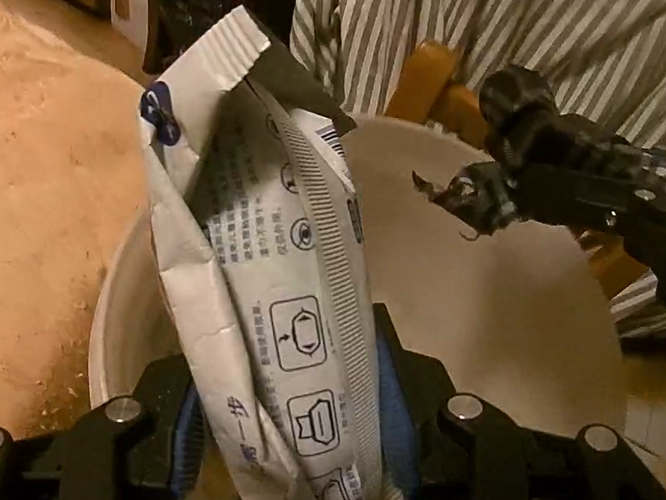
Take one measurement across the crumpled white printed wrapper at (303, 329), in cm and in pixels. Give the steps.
True span ≈ 3.9 cm
Opposite edges: (181, 344), (373, 322)
Span in pixels = √((373 - 181)² + (344 - 322)²) = 193 px
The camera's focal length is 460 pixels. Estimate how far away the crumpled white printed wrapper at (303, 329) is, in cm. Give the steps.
Depth = focal length × true span / span in pixels = 460 × 3.9 / 193 = 9.3 cm
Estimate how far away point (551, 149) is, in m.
0.15
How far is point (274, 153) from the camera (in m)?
0.09
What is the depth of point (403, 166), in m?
0.28
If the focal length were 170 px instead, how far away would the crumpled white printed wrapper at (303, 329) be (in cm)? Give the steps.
Depth = focal length × true span / span in pixels = 170 × 3.9 / 193 = 3.4 cm
